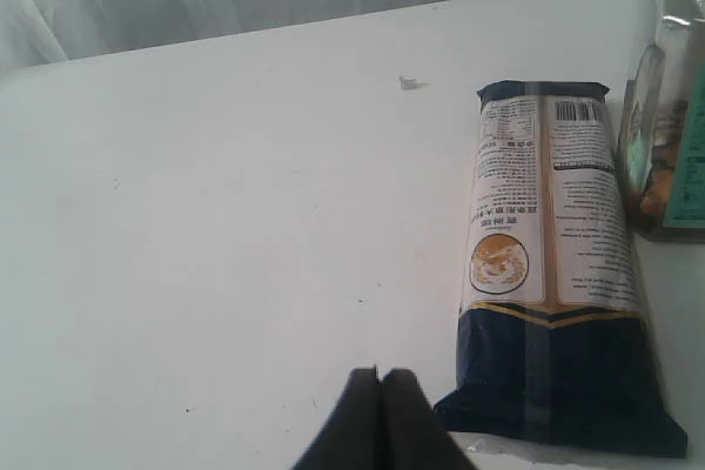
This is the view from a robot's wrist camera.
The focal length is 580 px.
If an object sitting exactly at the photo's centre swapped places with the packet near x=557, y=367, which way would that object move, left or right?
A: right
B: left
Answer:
A
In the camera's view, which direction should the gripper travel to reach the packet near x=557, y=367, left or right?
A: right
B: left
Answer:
A
